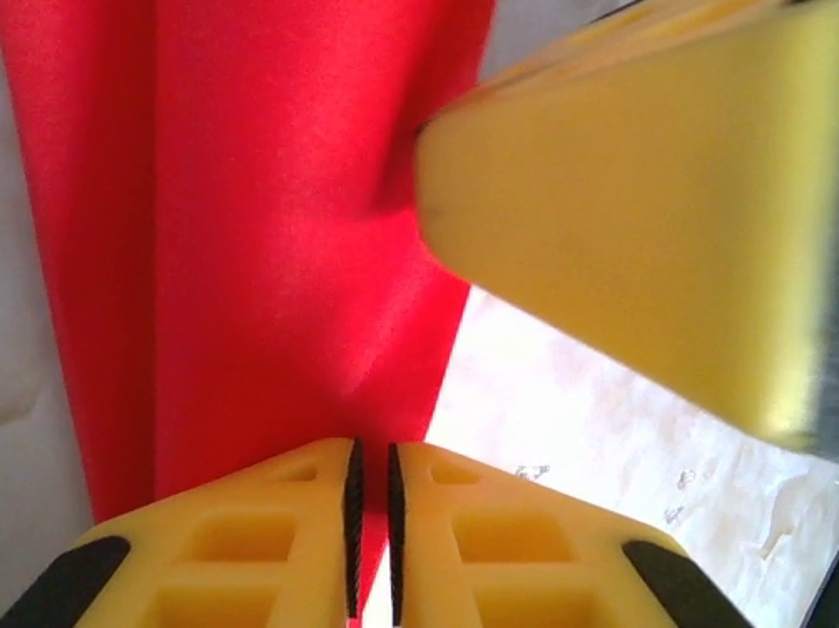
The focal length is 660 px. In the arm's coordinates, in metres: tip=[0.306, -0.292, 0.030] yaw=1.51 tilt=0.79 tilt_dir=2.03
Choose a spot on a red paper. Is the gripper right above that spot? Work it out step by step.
Red paper: pixel (266, 127)
Where the gripper would land: (372, 469)
Offset right in the picture ~ -0.020 m
Offset up in the picture ~ 0.047 m
Picture right, in the arm's axes = (cos(yaw), sin(yaw)) = (cos(1.51), sin(1.51)) = (0.061, 0.998)
Picture up, in the arm's axes = (-sin(yaw), cos(yaw)) = (-0.998, 0.061)
Move = offset right * picture right + offset up * picture up = -0.020 * (0.061, 0.998) + 0.047 * (-0.998, 0.061) = (-0.048, -0.017) m
Goal = tip + move = (0.306, -0.292) + (-0.048, -0.017) = (0.258, -0.309) m
Distance to move = sqrt((-0.048)**2 + (-0.017)**2) = 0.051 m
Lined up (within 0.02 m)? 0.051 >= 0.02, so no
